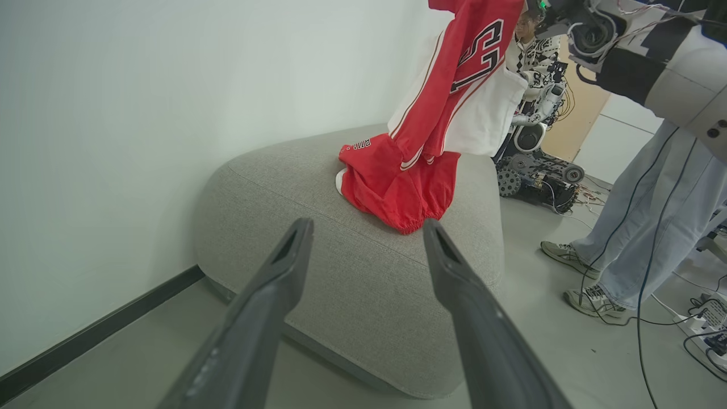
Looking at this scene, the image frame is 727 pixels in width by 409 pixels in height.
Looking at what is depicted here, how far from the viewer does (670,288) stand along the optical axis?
1349 mm

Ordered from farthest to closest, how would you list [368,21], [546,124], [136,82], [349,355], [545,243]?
[546,124] > [545,243] > [368,21] > [349,355] > [136,82]

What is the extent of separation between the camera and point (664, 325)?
1.04m

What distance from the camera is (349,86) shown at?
0.85 meters

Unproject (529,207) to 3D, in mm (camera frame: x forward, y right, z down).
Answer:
(1808, 1078, -61)

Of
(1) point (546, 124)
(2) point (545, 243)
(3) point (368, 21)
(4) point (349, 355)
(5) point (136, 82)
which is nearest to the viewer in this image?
(5) point (136, 82)

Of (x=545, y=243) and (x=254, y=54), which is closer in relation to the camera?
(x=254, y=54)

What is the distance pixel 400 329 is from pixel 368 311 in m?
0.05

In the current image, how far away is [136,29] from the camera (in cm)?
32.4

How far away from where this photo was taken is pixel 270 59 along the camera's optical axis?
541 mm

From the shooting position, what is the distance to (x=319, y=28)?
0.62 metres

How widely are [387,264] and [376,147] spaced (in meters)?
0.20

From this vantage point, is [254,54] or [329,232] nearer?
[329,232]

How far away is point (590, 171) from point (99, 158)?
4123 mm

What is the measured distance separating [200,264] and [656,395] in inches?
48.31

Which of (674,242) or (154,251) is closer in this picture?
(154,251)

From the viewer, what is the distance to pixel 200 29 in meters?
0.40

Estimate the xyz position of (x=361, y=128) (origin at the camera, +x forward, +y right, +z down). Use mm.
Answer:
(1023, -19, -331)

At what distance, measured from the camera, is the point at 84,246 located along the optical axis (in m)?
0.38

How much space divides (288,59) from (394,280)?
512 mm

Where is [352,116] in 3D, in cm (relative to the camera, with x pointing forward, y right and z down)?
(95.5, -4.7, -35.2)

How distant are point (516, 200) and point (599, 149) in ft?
6.90

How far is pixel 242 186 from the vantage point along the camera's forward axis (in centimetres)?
45.4
